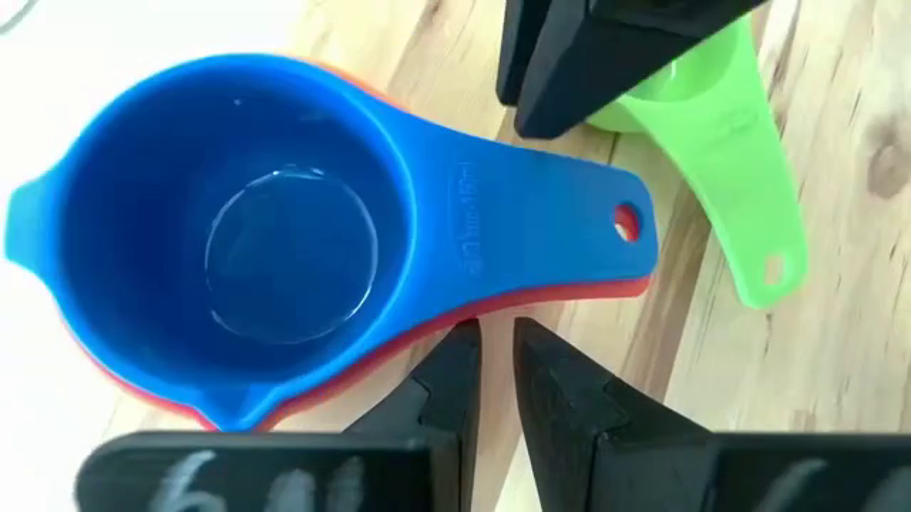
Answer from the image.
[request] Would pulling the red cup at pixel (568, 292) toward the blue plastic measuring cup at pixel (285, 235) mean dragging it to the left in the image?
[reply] yes
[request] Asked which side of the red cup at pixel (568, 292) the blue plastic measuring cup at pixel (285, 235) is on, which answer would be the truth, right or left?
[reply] left
